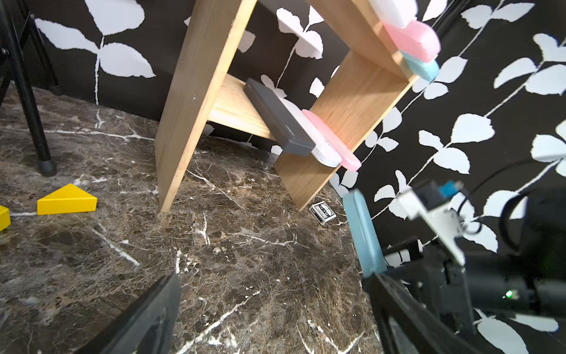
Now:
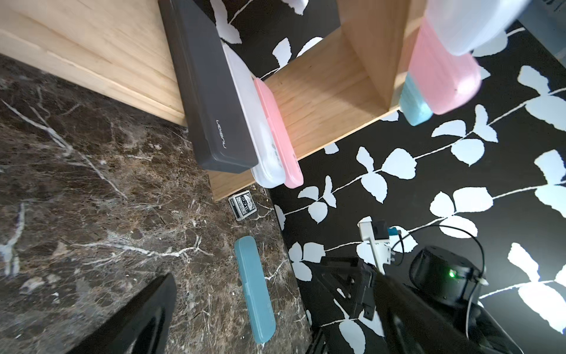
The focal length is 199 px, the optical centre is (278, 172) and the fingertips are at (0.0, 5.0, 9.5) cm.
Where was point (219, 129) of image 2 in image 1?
[288, 128]
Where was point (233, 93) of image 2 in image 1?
[290, 115]
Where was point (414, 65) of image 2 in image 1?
[399, 44]
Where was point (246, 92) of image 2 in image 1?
[298, 116]
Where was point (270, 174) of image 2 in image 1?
[328, 155]
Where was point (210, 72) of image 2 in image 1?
[276, 107]
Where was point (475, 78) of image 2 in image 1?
[428, 30]
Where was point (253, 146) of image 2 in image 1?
[310, 137]
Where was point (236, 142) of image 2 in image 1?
[299, 133]
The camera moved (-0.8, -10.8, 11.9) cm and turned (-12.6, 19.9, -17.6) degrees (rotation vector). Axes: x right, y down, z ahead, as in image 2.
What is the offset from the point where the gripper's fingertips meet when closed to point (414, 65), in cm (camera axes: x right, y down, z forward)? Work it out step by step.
Match in image 1: (399, 44)
Lens distortion: small, but non-square pixels can throw off triangulation
Depth by eye ≈ 22.1 cm
Right of the camera ≈ 15.3 cm
Down from the camera ≈ -11.1 cm
Offset = (right, down, depth) − fingertips = (15.3, -11.1, 22.1) − (0.0, 5.0, 9.5) = (15.3, -16.1, 12.6) cm
Between the fingers? no
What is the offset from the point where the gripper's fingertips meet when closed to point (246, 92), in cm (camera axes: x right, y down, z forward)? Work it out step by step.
Match in image 1: (298, 116)
Lens distortion: small
Corrected for the turn = (298, 116) rotated by (12.6, -19.9, 17.6) degrees = (253, 63)
Parallax in y = 63 − 92 = -29 px
Pixels from centre = 63 − 172 = -109 px
Depth = (focal length × move down − pixels from centre × move ahead) / parallax = (199 × (-10.8) − (-109) × 11.9) / (-29) = (-2149.2 − (-1297.1)) / (-29) = -852.1 / (-29) = 29.4 cm
Right of the camera ≈ -4.7 cm
Down from the camera ≈ -11.0 cm
Offset = (right, down, depth) − fingertips = (-4.7, -11.0, 29.4) − (0.0, 5.0, 9.5) = (-4.7, -16.0, 19.9) cm
Between the fingers? no
